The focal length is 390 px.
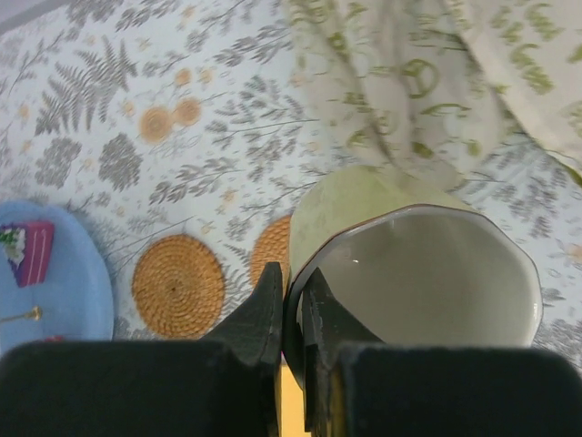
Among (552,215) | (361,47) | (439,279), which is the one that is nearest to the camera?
(439,279)

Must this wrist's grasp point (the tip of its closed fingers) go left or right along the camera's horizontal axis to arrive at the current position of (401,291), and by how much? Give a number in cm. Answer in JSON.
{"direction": "right", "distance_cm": 4.6}

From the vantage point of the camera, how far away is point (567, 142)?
0.971 ft

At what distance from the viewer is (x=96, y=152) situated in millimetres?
446

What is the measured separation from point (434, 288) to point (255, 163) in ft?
0.840

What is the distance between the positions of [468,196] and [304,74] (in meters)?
0.171

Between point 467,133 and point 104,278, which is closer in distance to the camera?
point 467,133

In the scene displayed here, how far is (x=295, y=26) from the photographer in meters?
0.328

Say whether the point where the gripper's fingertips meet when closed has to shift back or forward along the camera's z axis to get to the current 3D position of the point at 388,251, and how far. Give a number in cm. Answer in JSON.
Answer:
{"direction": "forward", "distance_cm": 2.8}

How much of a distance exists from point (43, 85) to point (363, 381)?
0.566 meters

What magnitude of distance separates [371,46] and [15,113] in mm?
449

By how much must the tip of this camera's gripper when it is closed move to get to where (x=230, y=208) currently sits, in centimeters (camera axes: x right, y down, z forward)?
(-6.1, -2.9, 24.2)

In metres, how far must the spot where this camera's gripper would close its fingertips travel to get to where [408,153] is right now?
0.184

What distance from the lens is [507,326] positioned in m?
0.137

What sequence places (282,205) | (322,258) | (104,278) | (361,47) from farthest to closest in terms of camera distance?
(104,278) > (282,205) > (361,47) > (322,258)

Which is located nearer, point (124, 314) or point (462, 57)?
point (462, 57)

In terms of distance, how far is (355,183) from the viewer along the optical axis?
0.523ft

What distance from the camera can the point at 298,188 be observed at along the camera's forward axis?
0.371 m

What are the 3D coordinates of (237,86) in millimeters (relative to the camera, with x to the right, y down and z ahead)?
(-53, -131, 395)

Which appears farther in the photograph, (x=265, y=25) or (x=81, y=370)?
(x=265, y=25)

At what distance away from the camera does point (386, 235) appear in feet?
0.591

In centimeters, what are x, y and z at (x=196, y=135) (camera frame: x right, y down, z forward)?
(-9.7, -8.6, 40.7)

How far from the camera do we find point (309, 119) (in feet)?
1.217

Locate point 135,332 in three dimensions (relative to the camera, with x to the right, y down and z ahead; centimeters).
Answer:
(-16.5, 12.2, 42.0)

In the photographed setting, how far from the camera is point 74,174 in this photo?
0.455 metres

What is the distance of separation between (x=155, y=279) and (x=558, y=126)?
0.387 meters

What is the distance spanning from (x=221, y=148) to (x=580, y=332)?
0.349 m
